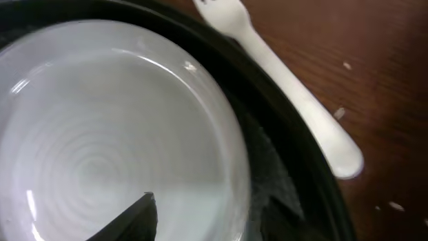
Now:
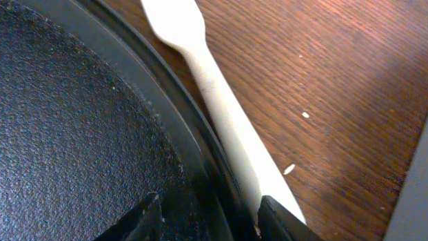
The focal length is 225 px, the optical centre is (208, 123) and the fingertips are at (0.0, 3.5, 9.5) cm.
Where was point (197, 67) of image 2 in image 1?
[246, 43]
